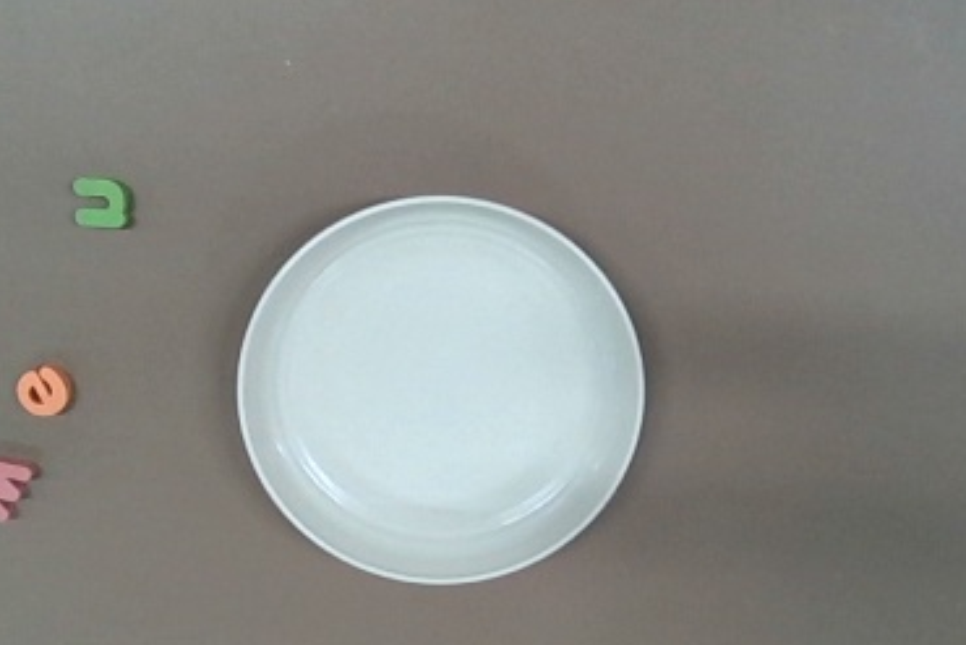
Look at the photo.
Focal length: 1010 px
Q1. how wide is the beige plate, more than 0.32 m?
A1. no

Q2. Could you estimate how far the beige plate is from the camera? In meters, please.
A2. 0.512 m

